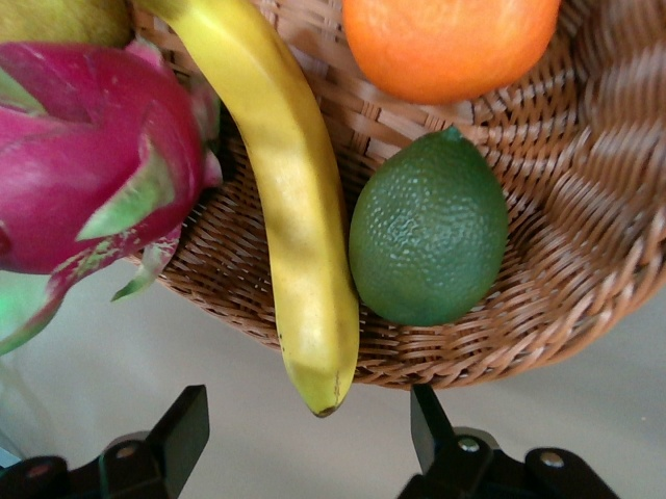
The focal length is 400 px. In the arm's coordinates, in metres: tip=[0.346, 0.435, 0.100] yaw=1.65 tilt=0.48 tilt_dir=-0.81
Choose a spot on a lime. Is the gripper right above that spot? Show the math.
Lime: at (428, 241)
Where the gripper would land: (315, 387)
Offset right in the image ≈ 0.037 m
Offset up in the image ≈ 0.062 m
Image right, in the arm's axes = (cos(yaw), sin(yaw)) = (cos(1.65), sin(1.65)) = (-0.079, 0.997)
Image up, in the arm's axes = (-sin(yaw), cos(yaw)) = (-0.997, -0.079)
Move = offset right × image right + offset up × image up = 0.037 × (-0.079, 0.997) + 0.062 × (-0.997, -0.079) = (-0.065, 0.032) m
Goal = tip + move = (0.346, 0.435) + (-0.065, 0.032) = (0.281, 0.467) m
Distance to move = √((-0.065)² + 0.032²) = 0.072 m
Lined up (within 0.02 m)? 0.072 ≥ 0.02, so no
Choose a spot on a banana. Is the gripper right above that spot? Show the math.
Banana: at (297, 208)
Where the gripper would land: (315, 387)
Offset right in the image ≈ -0.022 m
Offset up in the image ≈ 0.066 m
Image right, in the arm's axes = (cos(yaw), sin(yaw)) = (cos(1.65), sin(1.65)) = (-0.079, 0.997)
Image up, in the arm's axes = (-sin(yaw), cos(yaw)) = (-0.997, -0.079)
Move = offset right × image right + offset up × image up = -0.022 × (-0.079, 0.997) + 0.066 × (-0.997, -0.079) = (-0.064, -0.027) m
Goal = tip + move = (0.346, 0.435) + (-0.064, -0.027) = (0.282, 0.408) m
Distance to move = √((-0.064)² + (-0.027)²) = 0.069 m
Lined up (within 0.02 m)? 0.069 ≥ 0.02, so no
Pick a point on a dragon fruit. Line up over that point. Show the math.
Dragon fruit: at (83, 156)
Where the gripper would land: (315, 387)
Offset right in the image ≈ -0.081 m
Offset up in the image ≈ 0.094 m
Image right, in the arm's axes = (cos(yaw), sin(yaw)) = (cos(1.65), sin(1.65)) = (-0.079, 0.997)
Image up, in the arm's axes = (-sin(yaw), cos(yaw)) = (-0.997, -0.079)
Move = offset right × image right + offset up × image up = -0.081 × (-0.079, 0.997) + 0.094 × (-0.997, -0.079) = (-0.087, -0.088) m
Goal = tip + move = (0.346, 0.435) + (-0.087, -0.088) = (0.259, 0.347) m
Distance to move = √((-0.087)² + (-0.088)²) = 0.124 m
Lined up to begin with (within 0.02 m)? 0.124 ≥ 0.02, so no
